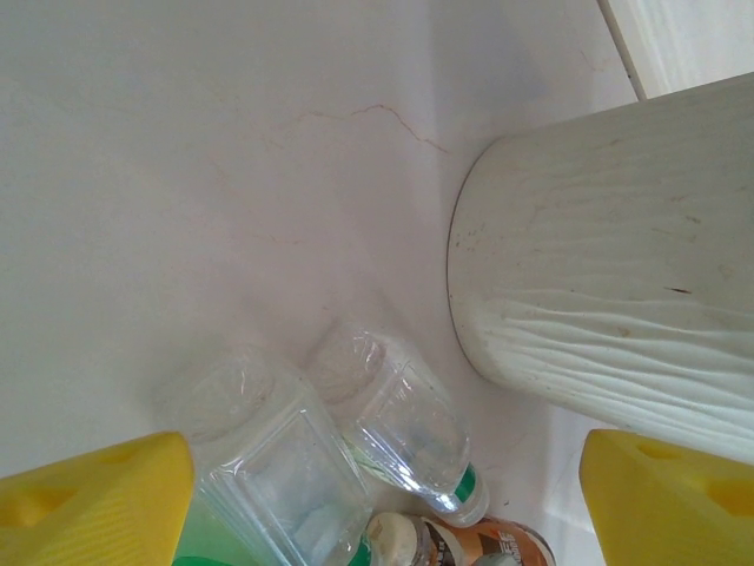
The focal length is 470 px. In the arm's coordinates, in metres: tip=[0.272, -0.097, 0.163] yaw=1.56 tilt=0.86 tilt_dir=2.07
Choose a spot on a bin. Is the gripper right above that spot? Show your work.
Bin: at (613, 307)
Where the gripper would land: (142, 351)
Gap right in the image ≈ 0.195 m
Gap up in the image ≈ 0.010 m
Image right, in the arm's axes = (cos(yaw), sin(yaw)) = (cos(1.56), sin(1.56)) = (0.011, 1.000)
Image up, in the arm's axes = (-sin(yaw), cos(yaw)) = (-1.000, 0.011)
Move = gap right * image right + gap up * image up = 0.195 * (0.011, 1.000) + 0.010 * (-1.000, 0.011) = (-0.008, 0.195) m
Goal = tip + move = (0.272, -0.097) + (-0.008, 0.195) = (0.264, 0.098) m
Length of the move = sqrt((-0.008)^2 + 0.195^2) = 0.195 m
Lined up (within 0.02 m)? 0.195 >= 0.02, so no
